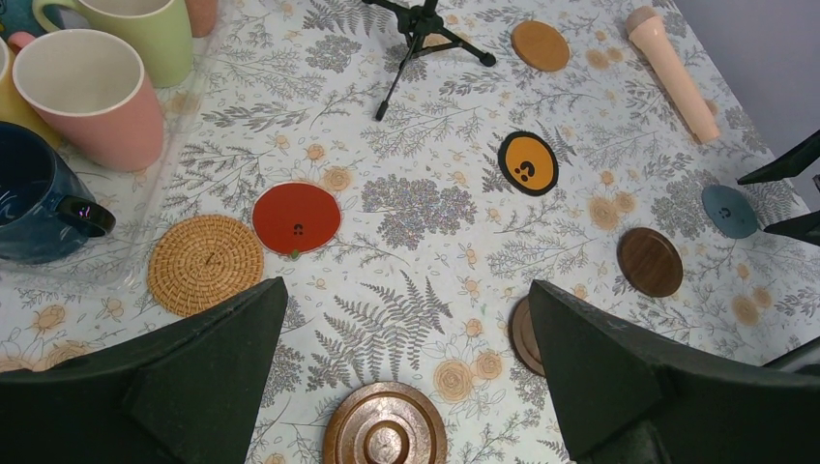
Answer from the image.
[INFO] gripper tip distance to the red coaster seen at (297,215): 29.7 centimeters.
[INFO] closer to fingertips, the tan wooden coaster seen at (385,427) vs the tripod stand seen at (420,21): The tan wooden coaster.
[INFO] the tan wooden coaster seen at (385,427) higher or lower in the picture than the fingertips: Lower.
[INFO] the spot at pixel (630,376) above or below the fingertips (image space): Below.
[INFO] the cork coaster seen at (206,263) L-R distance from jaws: 18.7 centimeters to the left.
